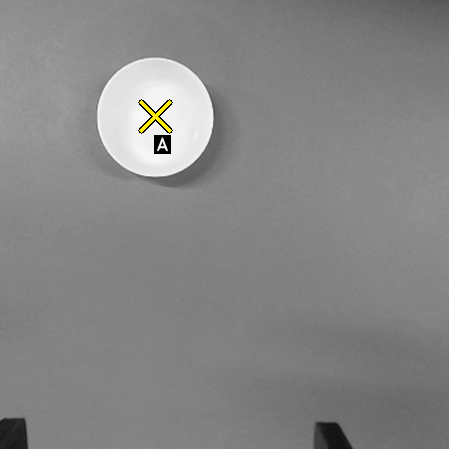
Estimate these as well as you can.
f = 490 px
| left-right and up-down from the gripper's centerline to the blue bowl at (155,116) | left: 1.7 inches, up: 6.5 inches |
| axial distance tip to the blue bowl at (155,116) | 15.3 inches |
